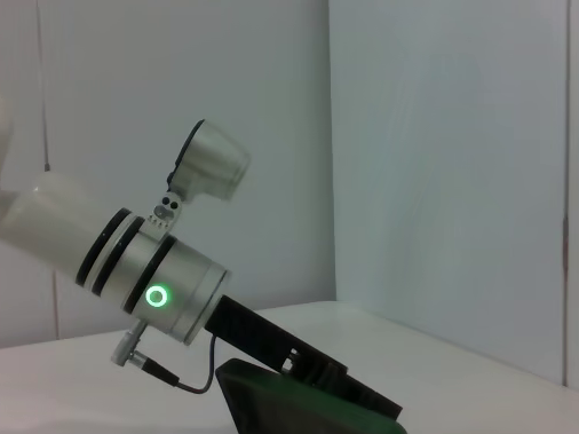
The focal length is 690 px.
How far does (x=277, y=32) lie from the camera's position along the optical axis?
842 millimetres

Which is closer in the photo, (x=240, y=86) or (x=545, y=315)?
(x=545, y=315)

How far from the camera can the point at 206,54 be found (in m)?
0.802

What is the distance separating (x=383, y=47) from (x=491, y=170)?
0.692 ft

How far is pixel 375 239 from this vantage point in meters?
0.818

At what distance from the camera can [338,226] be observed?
90.2 centimetres

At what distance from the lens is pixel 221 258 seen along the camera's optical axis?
853 mm

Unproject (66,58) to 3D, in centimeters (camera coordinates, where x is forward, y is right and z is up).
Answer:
(73.1, -23.2, 16.5)

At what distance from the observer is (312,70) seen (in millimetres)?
876

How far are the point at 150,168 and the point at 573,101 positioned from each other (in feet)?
1.499

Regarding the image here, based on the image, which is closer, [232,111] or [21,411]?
[21,411]

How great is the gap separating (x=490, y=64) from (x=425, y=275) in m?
0.233

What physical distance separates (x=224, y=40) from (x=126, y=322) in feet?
1.138

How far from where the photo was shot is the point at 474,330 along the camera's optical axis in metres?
0.677

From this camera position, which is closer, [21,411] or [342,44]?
[21,411]

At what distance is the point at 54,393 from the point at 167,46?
0.388 metres

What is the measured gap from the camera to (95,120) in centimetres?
75.5

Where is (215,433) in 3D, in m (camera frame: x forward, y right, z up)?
(0.536, -0.056, -0.166)

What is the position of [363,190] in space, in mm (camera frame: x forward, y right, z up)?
(834, 89, 32)

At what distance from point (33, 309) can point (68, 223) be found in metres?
0.406

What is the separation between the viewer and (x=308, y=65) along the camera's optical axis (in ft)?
2.858
